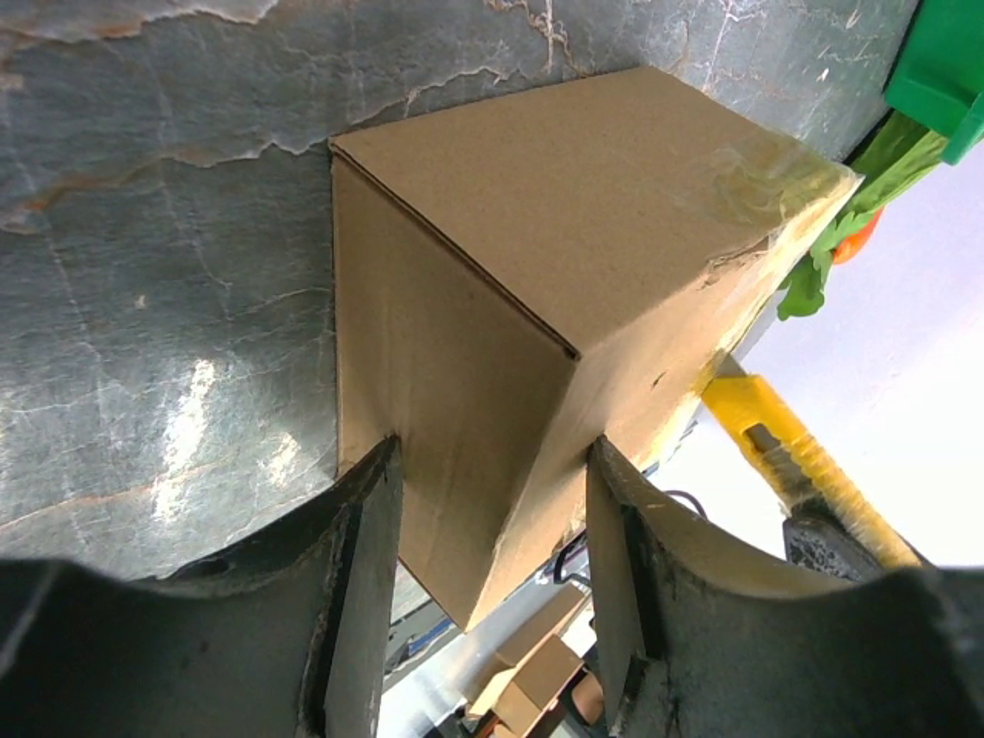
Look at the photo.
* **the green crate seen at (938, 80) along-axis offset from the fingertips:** 25.7 centimetres
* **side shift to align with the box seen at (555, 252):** right by 1.1 centimetres
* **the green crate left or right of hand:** right
